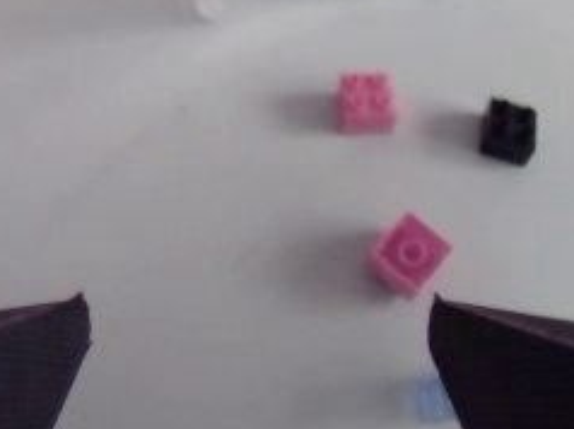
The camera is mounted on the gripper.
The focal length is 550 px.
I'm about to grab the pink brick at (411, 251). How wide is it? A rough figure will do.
0.03 m.
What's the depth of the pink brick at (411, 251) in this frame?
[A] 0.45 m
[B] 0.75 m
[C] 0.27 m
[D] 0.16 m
[C]
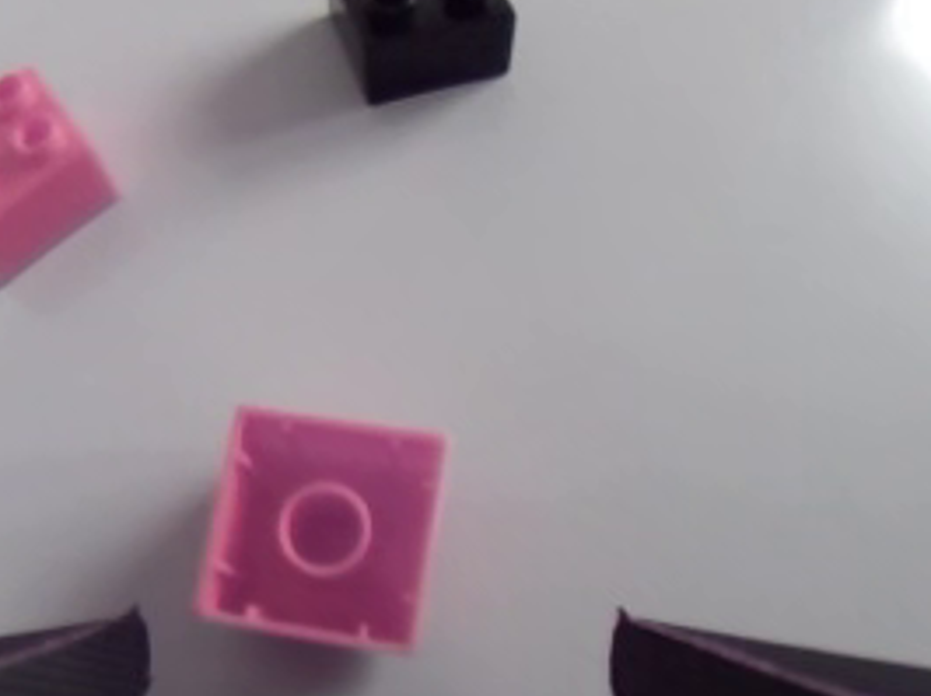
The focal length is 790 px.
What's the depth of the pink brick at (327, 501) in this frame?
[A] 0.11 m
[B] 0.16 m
[A]
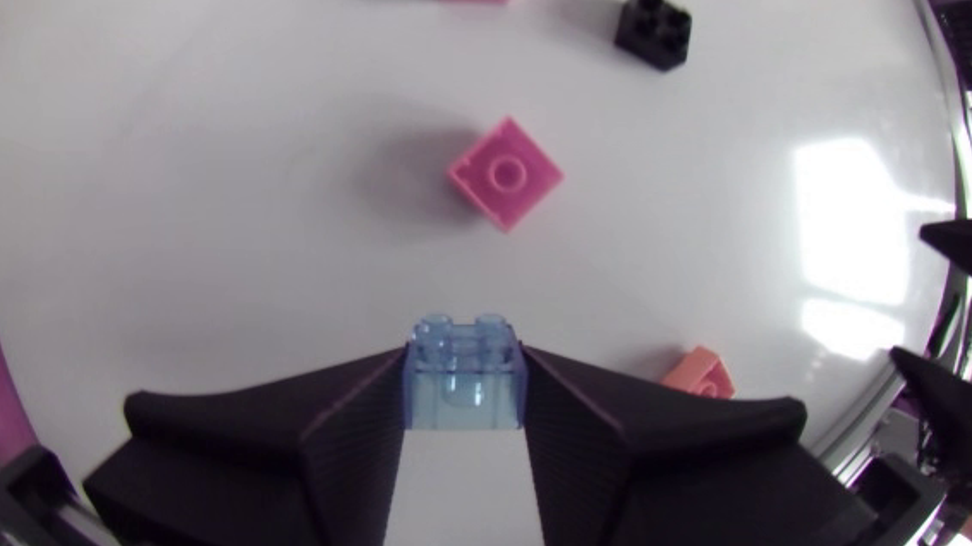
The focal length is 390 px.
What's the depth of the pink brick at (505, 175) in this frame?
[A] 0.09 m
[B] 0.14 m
[B]
